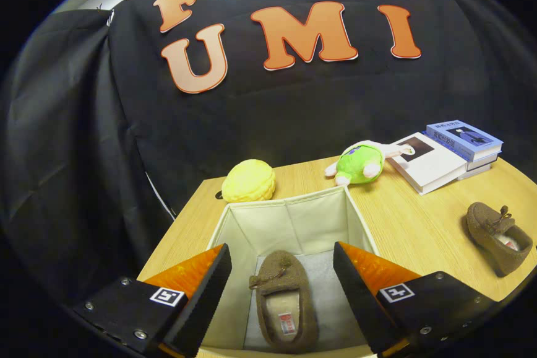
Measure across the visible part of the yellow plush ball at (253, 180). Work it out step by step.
Physical span ≈ 14.4 cm
Edges: (223, 183), (275, 178)
Span in the image = √((275 − 223)² + (183 − 178)²) = 52 px
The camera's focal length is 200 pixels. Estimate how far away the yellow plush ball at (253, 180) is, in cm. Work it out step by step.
Depth = focal length × physical span ÷ span in the image = 200 × 14.4 ÷ 52 = 55.4 cm
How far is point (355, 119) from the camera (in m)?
0.731
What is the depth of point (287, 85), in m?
0.686
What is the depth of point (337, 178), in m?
0.507
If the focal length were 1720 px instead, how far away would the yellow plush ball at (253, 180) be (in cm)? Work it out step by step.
Depth = focal length × physical span ÷ span in the image = 1720 × 14.4 ÷ 52 = 476.3 cm
